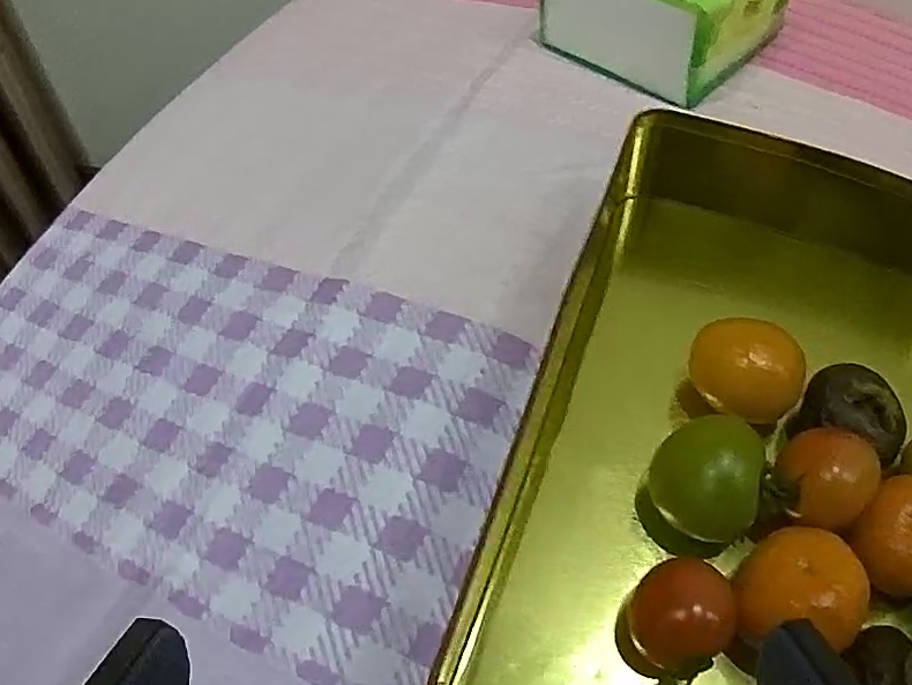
the red tomato at <684, 612> width across ... 30 mm
nearer of the red tomato at <684, 612> and the gold metal tray at <568, 333> ... The red tomato
3D dist the green tissue box at <667, 2> to the red tomato at <684, 612> ... 274 mm
the gold metal tray at <568, 333> → the green fruit at <705, 477> length ... 57 mm
range to the green tissue box at <667, 2> ... 286 mm
